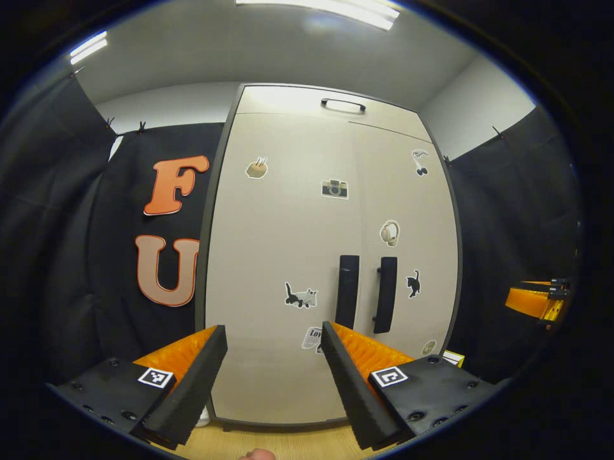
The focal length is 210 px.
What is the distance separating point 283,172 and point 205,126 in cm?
86.5

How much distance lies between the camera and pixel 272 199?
0.335 metres

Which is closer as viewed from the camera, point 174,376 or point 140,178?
point 174,376

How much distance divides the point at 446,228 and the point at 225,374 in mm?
561

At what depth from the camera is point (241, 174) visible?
13.34 inches

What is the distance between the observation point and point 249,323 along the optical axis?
28.0 cm

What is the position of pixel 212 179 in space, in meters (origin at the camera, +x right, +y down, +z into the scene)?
(-0.167, -0.106, 0.328)

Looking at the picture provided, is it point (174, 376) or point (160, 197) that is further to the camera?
point (160, 197)

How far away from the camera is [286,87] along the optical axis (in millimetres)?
442

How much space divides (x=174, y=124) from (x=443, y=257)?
4.541 ft

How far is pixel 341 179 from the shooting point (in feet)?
1.200

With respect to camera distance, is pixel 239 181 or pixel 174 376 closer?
pixel 174 376

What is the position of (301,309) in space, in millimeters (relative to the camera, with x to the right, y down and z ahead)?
(-5, 141, 299)

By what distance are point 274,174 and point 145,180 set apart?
77.1 cm

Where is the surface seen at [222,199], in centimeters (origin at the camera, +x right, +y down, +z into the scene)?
(-14.2, -6.1, 32.1)

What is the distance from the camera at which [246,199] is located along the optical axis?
1.074 ft

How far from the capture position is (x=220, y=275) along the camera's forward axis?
0.290 metres

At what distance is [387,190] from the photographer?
0.375 m

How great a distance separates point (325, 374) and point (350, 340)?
0.857 ft

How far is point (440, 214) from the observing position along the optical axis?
0.393m

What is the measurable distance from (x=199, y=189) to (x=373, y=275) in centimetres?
77.5

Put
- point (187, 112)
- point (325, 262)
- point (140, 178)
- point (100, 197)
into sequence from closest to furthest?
point (325, 262)
point (100, 197)
point (140, 178)
point (187, 112)

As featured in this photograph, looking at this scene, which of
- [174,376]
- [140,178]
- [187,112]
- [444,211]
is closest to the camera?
[174,376]
